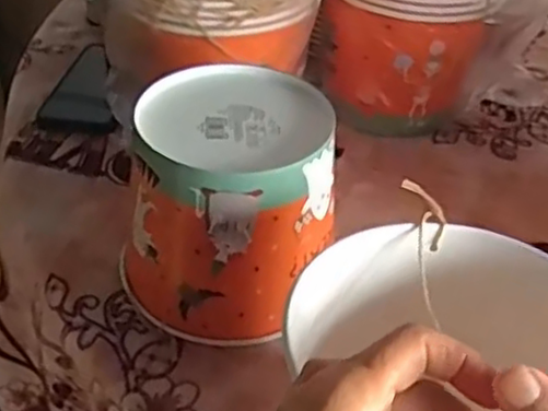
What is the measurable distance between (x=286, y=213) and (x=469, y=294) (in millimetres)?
124

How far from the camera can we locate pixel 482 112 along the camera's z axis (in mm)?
759

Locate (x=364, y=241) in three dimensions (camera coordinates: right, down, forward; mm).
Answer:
(48, 19, 402)

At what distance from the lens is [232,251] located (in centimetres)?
46.7

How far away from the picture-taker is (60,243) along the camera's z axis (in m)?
0.58

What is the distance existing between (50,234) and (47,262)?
0.03 meters

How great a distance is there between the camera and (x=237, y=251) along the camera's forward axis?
475 mm

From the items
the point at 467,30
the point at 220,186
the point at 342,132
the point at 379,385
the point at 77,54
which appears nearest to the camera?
the point at 379,385

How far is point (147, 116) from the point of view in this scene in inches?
18.89

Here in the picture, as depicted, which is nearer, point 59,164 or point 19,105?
point 59,164

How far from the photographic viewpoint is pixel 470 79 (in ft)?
2.27

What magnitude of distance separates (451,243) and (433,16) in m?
0.28

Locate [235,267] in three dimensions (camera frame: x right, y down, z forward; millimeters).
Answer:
(-25, 40, 482)

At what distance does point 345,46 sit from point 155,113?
0.848ft

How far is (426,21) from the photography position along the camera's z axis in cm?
63.0

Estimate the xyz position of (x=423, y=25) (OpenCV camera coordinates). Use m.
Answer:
(0.125, -0.151, 0.634)

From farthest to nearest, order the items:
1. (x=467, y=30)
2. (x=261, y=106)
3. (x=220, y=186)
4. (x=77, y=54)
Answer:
(x=77, y=54) → (x=467, y=30) → (x=261, y=106) → (x=220, y=186)

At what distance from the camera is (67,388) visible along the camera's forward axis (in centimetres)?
61.1

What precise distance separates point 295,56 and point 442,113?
0.18m

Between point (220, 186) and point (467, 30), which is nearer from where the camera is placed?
point (220, 186)

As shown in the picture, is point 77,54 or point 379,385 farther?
point 77,54

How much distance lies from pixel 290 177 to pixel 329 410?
218 millimetres

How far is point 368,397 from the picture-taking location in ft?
0.85
